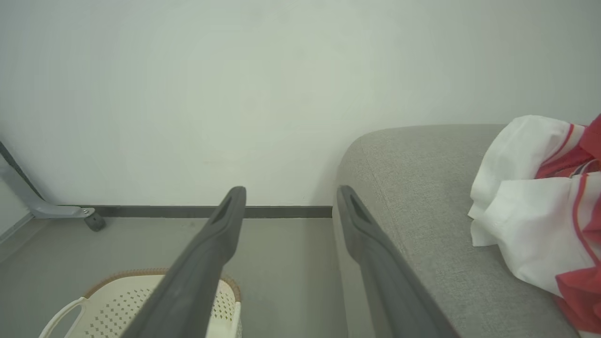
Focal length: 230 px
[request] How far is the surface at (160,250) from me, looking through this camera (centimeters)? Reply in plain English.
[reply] By my estimate, the surface at (160,250) is 65.1 cm from the camera.
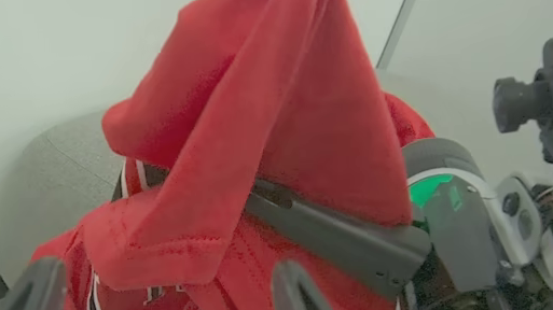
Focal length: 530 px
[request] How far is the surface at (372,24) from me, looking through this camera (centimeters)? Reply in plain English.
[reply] By my estimate, the surface at (372,24) is 143.3 cm from the camera.
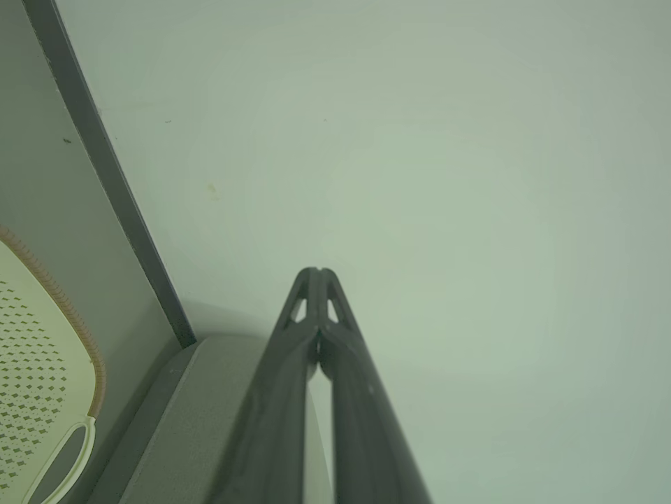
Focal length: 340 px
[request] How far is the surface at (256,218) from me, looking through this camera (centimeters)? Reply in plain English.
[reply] By my estimate, the surface at (256,218) is 61.5 cm from the camera.
